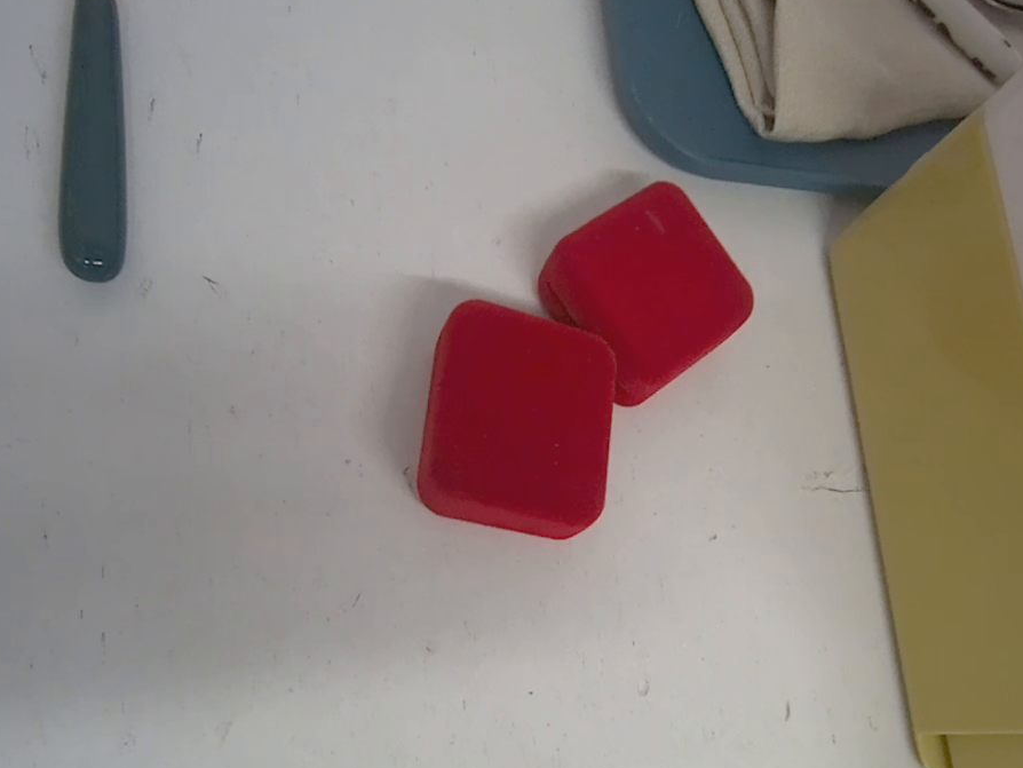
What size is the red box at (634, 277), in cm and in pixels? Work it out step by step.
Actual size ~ 5.7 cm
Edge pixels: (592, 220), (696, 360)
Size in the image = sqrt((696 - 592)**2 + (360 - 220)**2) = 174 px
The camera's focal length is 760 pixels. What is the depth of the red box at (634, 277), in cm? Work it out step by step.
Depth = focal length * actual size / size in the image = 760 * 5.7 / 174 = 24.9 cm
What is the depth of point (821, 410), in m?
0.30
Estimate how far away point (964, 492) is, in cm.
25.1
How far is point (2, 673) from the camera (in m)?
0.20
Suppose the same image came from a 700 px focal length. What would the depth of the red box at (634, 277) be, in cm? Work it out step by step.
Depth = focal length * actual size / size in the image = 700 * 5.7 / 174 = 22.9 cm
